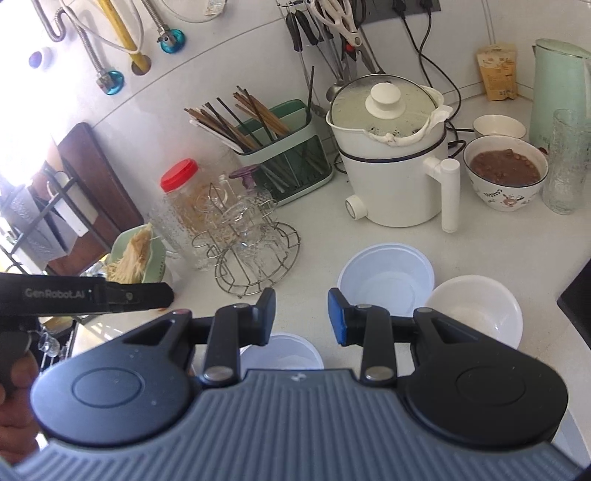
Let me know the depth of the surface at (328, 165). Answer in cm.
56.8
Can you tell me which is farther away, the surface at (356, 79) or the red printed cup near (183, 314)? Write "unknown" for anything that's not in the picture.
unknown
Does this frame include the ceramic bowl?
Yes
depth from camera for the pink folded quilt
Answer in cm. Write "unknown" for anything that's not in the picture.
unknown
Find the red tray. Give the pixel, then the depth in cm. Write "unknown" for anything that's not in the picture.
unknown
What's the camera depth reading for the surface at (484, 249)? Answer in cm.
32.6
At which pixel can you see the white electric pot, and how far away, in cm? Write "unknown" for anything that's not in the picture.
(395, 163), 32.6 centimetres
